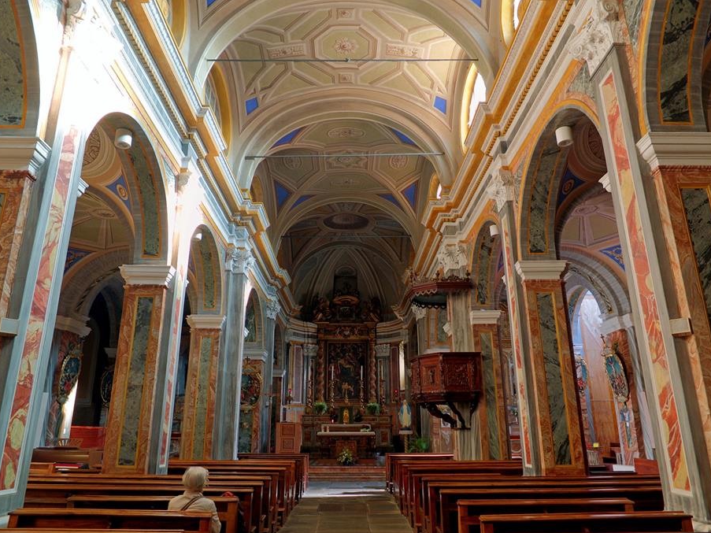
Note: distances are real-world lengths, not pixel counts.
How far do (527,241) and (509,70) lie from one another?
2.47 m

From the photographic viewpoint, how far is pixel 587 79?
5913mm

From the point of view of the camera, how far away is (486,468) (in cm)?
792

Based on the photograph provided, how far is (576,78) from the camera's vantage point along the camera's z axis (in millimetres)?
6208

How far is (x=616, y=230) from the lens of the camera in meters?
13.3

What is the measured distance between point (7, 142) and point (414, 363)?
872 centimetres

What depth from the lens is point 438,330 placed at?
15.8 metres

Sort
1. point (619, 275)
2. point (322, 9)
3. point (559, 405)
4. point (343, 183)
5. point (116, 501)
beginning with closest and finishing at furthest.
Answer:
point (116, 501) < point (559, 405) < point (322, 9) < point (619, 275) < point (343, 183)

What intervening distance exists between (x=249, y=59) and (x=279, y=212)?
24.8 feet

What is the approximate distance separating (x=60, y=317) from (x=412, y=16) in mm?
11745

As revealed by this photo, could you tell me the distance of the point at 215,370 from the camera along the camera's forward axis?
11337mm

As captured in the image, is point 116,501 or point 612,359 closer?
point 116,501

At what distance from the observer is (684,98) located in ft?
15.7

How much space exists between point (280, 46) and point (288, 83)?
124 cm

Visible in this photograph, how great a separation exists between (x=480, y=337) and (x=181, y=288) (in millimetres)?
5905

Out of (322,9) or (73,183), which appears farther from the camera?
(322,9)

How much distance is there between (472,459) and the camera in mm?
10513

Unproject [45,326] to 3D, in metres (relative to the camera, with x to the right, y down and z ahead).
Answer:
(-2.70, 0.52, 4.71)

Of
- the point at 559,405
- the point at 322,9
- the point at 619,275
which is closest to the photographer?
the point at 559,405

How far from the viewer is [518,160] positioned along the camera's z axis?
27.3ft

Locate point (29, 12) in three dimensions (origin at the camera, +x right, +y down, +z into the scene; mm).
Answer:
(-2789, -2169, 4583)

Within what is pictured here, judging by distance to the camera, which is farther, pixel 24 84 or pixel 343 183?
pixel 343 183

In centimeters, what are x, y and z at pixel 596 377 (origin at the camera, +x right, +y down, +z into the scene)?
(847, 390, 1946)
